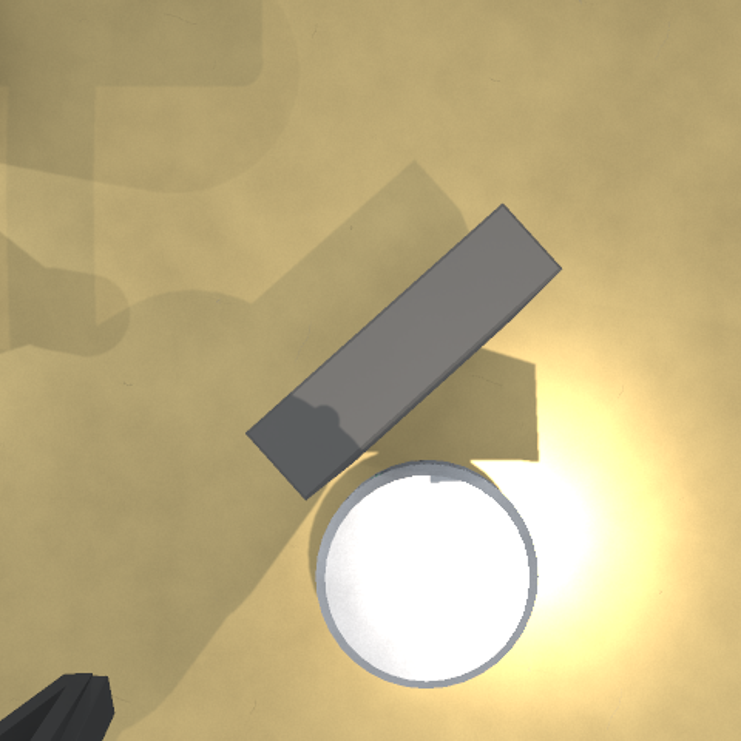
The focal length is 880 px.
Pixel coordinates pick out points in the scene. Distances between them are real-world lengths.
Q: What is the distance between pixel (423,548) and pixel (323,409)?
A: 129 millimeters
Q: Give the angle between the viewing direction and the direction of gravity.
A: 4°
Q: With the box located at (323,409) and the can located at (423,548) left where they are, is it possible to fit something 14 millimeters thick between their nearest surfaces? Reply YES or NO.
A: NO
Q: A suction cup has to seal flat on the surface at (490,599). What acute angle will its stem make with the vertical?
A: 0°
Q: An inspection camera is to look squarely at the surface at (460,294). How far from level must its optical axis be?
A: 90°
